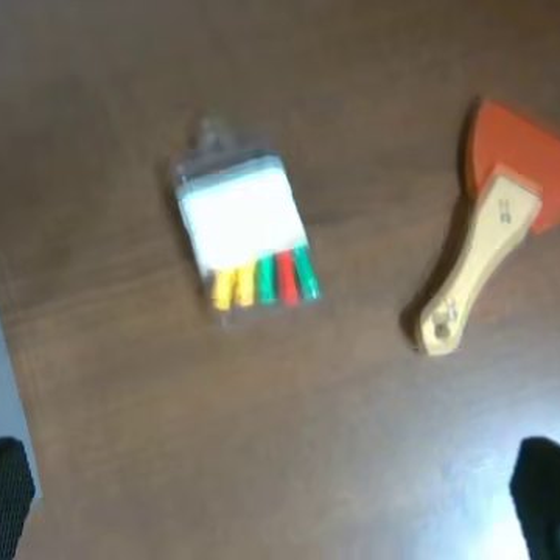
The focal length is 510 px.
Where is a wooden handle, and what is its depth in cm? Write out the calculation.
Location: (509, 204)
Endpoints: (428, 353), (520, 184)
Span in pixels = √((520 − 428)² + (353 − 184)²) = 192 px
Physical span ≈ 13.1 cm
Depth = focal length × physical span ÷ span in pixels = 510 × 13.1 ÷ 192 = 34.8 cm
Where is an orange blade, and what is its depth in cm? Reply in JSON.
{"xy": [512, 145], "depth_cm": 34.8}
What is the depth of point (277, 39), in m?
0.37
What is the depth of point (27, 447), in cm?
31.2
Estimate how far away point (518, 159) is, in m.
0.34
